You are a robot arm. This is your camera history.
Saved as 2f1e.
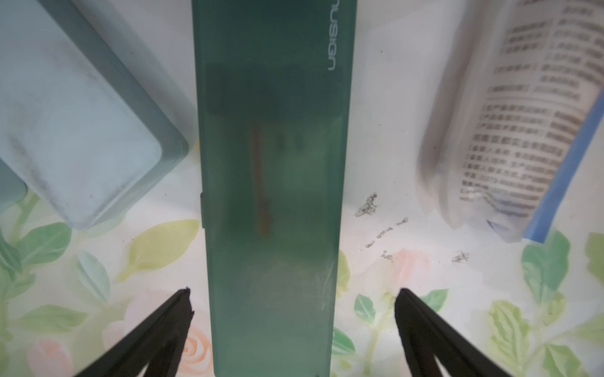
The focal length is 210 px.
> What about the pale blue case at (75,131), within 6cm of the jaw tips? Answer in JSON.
{"answer": false}
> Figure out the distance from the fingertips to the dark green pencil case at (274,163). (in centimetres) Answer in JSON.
{"answer_cm": 6.0}
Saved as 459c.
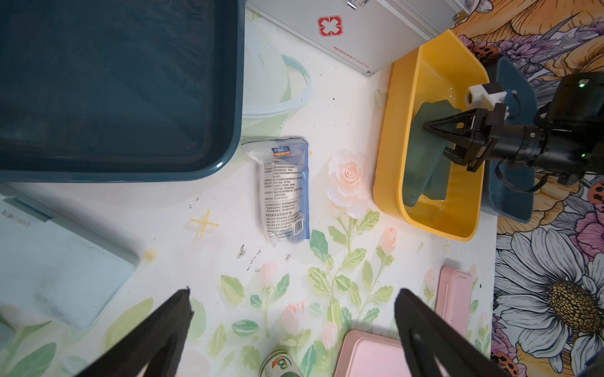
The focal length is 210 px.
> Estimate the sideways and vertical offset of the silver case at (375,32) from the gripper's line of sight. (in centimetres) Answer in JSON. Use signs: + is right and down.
{"right_cm": 11.2, "down_cm": -13.0}
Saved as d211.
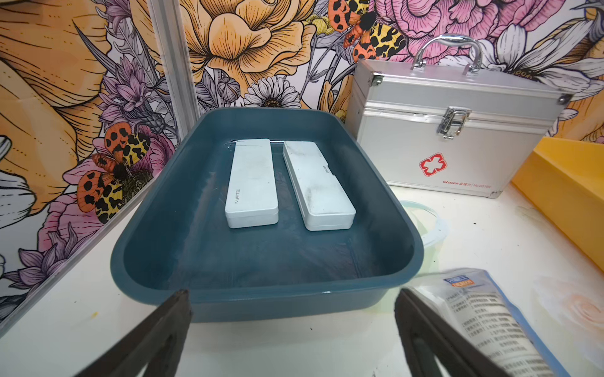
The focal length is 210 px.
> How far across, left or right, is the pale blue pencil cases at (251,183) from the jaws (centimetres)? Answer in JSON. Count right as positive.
{"right_cm": -6.0}
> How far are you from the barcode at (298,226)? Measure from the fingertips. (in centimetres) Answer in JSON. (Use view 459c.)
{"answer_cm": 19.8}
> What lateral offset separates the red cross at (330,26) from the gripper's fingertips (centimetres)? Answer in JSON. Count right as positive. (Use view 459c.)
{"right_cm": 4.9}
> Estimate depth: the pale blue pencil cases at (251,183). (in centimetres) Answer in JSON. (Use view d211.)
{"answer_cm": 29.1}
